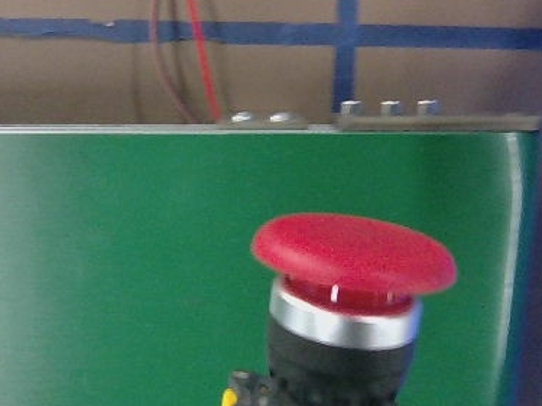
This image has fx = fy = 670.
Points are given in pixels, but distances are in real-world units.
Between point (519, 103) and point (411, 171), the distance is 10.0 cm.
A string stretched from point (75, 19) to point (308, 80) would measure 10.8 cm.
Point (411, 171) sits 25.1 cm from the camera.
